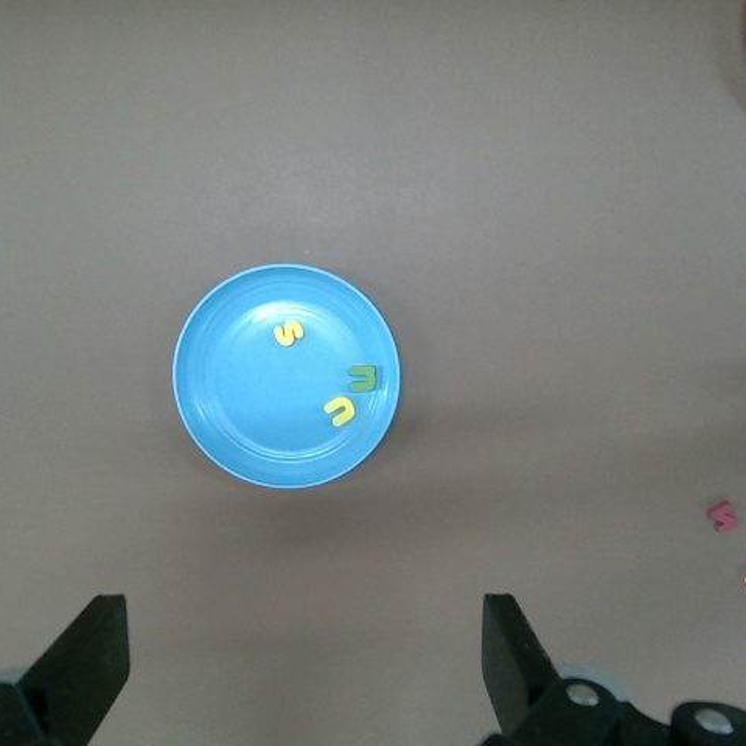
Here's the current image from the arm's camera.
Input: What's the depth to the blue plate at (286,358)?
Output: Somewhere near 21in.
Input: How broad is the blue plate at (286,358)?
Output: 8in or so.
